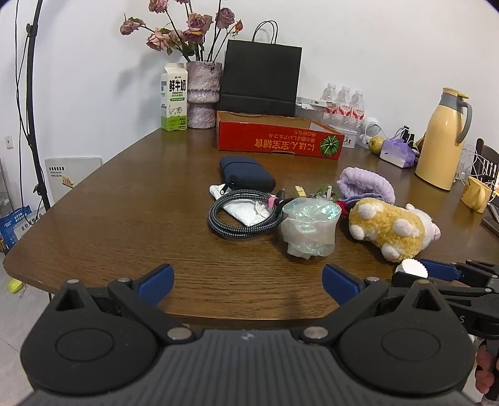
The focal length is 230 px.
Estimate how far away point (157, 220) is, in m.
0.272
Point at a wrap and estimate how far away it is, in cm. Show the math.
Location: (309, 228)
Endpoints: (310, 197), (310, 256)
Apparent span = 256 - 197 = 59 px
True span ~ 5.8 cm
Distance from the camera = focal length * true span / apparent span = 230 * 5.8 / 59 = 22.6 cm
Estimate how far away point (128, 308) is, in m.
0.069
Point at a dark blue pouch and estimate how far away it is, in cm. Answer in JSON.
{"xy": [246, 176], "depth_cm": 32.2}
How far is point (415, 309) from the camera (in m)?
0.059
